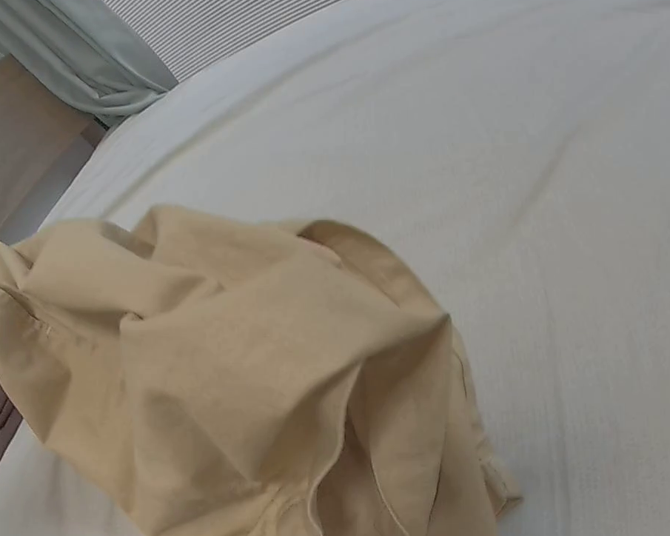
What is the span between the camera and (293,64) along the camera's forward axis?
27.48 inches

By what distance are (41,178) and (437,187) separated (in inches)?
46.93

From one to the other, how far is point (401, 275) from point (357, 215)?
0.115m

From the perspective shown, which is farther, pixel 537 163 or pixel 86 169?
pixel 86 169

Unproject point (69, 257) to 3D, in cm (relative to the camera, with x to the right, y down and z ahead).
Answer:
(-12.7, -1.2, 16.3)

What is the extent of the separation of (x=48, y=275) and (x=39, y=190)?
1119mm

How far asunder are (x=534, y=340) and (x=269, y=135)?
405mm

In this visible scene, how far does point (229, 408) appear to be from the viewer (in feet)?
0.322

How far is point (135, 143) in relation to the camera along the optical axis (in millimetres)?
878

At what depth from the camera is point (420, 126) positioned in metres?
0.370

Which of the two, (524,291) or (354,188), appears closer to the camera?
(524,291)

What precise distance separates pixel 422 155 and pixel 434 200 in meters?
0.062

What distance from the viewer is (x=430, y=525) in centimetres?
13.7

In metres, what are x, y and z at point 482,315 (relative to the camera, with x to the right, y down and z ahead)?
(0.081, 0.022, 0.214)

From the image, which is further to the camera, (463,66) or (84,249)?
(463,66)

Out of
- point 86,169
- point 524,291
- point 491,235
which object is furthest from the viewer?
point 86,169

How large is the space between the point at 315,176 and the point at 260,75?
0.471 m

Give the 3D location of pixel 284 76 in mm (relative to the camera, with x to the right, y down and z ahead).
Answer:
(-69, -329, 659)

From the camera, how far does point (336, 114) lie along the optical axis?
1.501 ft

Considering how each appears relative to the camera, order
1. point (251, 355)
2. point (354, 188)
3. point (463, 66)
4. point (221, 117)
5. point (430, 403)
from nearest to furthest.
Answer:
1. point (251, 355)
2. point (430, 403)
3. point (354, 188)
4. point (463, 66)
5. point (221, 117)

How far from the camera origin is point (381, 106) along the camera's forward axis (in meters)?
0.426

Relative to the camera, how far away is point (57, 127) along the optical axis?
107.3 centimetres

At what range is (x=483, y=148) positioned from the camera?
0.313 m
